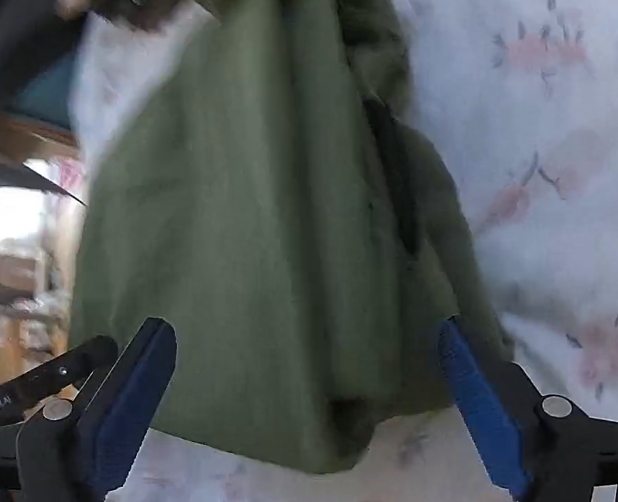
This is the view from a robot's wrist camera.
additional distance the spot at (135, 42) beyond the spot at (418, 147) (centimetres) = 28.9
distance from camera to the spot at (258, 452) (centimetres) = 15.5
measured depth of the spot at (182, 276) (centimetres) = 19.2
the spot at (431, 60) depth value (centimetres) = 20.3
the spot at (189, 210) depth from viewpoint (centimetres) = 19.3
the spot at (418, 147) to the spot at (431, 60) straight line (centimetres) = 6.4
